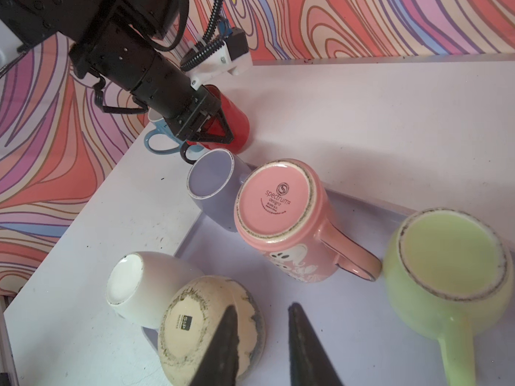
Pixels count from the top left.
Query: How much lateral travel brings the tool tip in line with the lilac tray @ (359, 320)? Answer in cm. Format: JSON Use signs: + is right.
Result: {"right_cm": 10.2}
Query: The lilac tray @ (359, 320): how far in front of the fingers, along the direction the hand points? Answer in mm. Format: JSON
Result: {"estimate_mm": 95}
